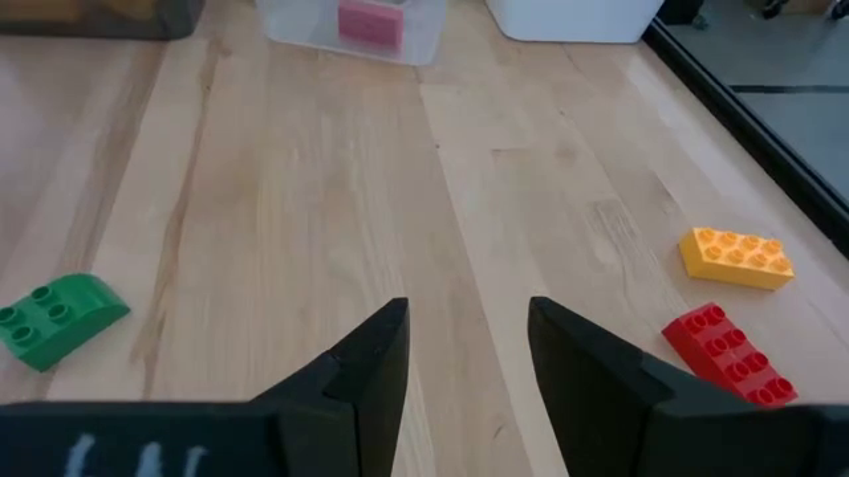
**Question:** Holding the gripper still, which way must the yellow block at pixel (730, 257) be shifted, right or left as the camera sees it, to end up at the gripper?
**Answer:** left

**Question:** On a slide of this picture viewed from its printed side, which way from the green curved block at pixel (72, 306) is the yellow block at pixel (730, 257), left or right?
**Answer:** right

**Question:** If the camera were rotated 180 degrees about its viewing axis, would the green curved block at pixel (72, 306) appear to the left of the gripper?
**Answer:** no

